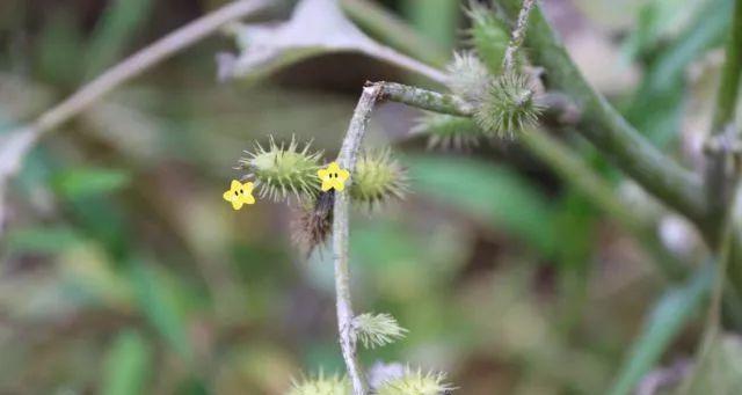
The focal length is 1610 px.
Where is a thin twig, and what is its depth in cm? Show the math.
Position in the image: (424, 99)
Edge pixels: (375, 83), (473, 110)
Span in the image = √((473 - 375)² + (110 - 83)²) = 102 px
Actual span ≈ 2.6 cm
Depth = focal length × actual span / span in the image = 1610 × 2.6 / 102 = 41.0 cm
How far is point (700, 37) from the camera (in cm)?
57.1
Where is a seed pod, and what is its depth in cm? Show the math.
Position in the image: (283, 170)
Edge pixels: (240, 161), (318, 178)
Span in the image = √((318 - 240)² + (178 - 161)²) = 80 px
Actual span ≈ 2.0 cm
Depth = focal length × actual span / span in the image = 1610 × 2.0 / 80 = 40.2 cm
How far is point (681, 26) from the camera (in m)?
0.595
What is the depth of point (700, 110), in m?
0.605
